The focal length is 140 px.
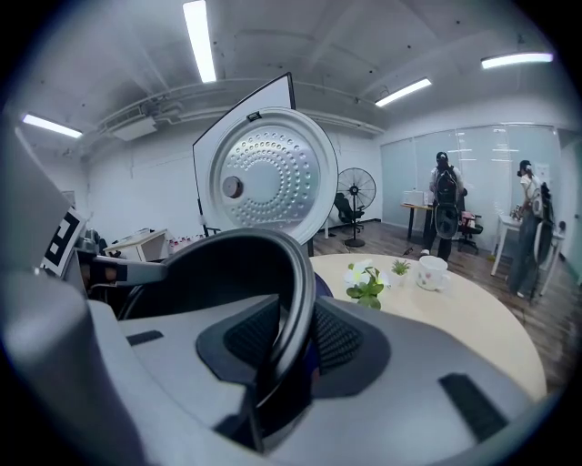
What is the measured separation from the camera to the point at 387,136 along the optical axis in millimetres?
3018

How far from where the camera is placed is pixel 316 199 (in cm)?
21.2

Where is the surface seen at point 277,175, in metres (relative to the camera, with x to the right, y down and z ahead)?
(-0.031, -0.093, 0.222)

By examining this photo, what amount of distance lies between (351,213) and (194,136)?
151.02 inches

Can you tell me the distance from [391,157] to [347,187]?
2152 millimetres

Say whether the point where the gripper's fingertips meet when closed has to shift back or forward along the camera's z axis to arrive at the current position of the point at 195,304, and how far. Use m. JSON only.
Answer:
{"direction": "forward", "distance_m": 0.052}

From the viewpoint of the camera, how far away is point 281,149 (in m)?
0.210

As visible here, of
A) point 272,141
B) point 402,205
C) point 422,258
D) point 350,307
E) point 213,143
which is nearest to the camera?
point 350,307

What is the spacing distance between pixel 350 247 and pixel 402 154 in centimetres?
291.6

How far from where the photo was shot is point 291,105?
0.516 m

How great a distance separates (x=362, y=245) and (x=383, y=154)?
9.723 ft

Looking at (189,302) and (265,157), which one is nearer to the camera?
(189,302)

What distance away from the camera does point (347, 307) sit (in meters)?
0.082

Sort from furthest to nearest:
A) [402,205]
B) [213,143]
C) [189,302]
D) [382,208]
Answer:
1. [382,208]
2. [402,205]
3. [213,143]
4. [189,302]

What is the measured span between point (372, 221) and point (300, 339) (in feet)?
14.789

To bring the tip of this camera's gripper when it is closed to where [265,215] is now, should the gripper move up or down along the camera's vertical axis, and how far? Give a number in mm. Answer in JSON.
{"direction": "up", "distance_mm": 80}

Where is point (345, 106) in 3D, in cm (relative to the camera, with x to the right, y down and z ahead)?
(126.9, -318.8, 271.8)

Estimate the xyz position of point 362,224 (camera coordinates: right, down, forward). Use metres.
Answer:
(1.940, -0.172, 3.775)

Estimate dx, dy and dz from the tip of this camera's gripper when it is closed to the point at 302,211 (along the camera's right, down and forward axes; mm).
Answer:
(18, -84, 116)

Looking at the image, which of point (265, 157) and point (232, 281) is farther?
point (265, 157)

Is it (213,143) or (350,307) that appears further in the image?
(213,143)

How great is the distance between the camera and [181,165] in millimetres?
2189

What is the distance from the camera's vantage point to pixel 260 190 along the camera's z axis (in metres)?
0.237

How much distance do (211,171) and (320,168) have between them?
0.734 feet

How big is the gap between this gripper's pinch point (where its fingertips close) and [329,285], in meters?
0.411

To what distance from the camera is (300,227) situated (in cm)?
22.6

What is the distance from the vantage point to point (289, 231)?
237 millimetres
